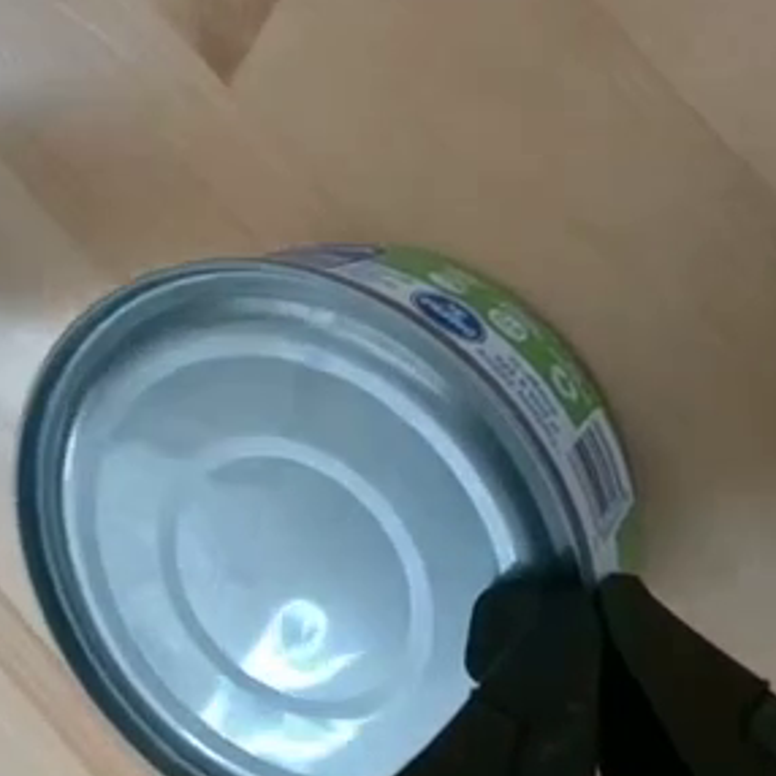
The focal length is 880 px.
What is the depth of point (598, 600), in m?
0.094
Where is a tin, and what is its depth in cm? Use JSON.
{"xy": [571, 535], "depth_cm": 9.9}
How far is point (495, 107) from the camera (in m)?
0.117
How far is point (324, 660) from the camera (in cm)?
11.4
